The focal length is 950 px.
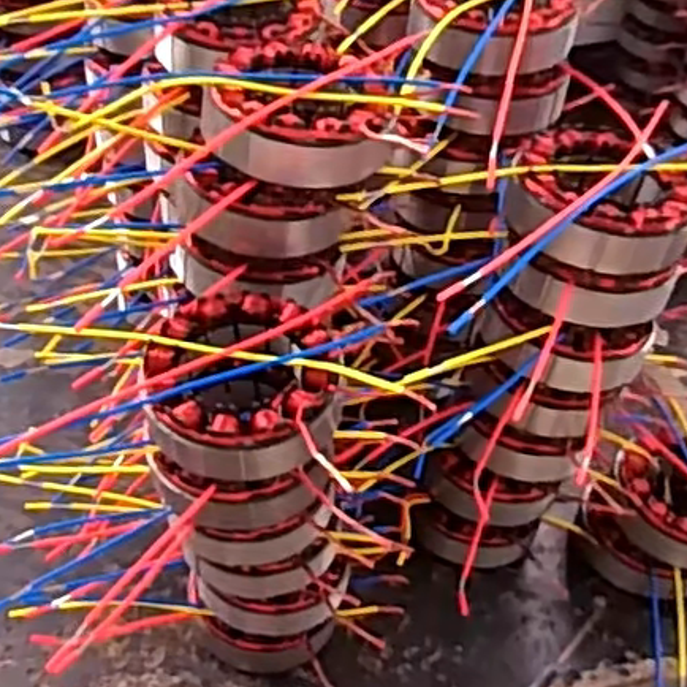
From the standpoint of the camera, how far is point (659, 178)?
478mm

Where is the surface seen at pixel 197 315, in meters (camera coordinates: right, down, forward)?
(-0.066, -0.012, 0.425)

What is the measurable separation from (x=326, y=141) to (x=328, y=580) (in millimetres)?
229

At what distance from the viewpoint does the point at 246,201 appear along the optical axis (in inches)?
16.81

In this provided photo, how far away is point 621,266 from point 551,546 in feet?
0.800

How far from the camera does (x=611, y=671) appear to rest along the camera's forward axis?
0.569m

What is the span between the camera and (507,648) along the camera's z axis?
1.913 ft

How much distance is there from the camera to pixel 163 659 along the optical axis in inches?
21.20

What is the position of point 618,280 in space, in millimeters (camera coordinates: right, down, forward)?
(129, -29, 470)

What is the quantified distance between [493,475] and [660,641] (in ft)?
0.444

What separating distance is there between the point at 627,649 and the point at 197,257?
35.0 cm

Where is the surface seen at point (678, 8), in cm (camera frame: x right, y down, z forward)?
(31.0, -31.2, 94.2)

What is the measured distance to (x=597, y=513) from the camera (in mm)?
610

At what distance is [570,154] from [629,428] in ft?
0.625

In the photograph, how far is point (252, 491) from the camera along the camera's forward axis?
40.7 centimetres

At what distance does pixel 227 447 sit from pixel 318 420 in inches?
1.63

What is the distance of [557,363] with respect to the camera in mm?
525

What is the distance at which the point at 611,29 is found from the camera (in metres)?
1.023
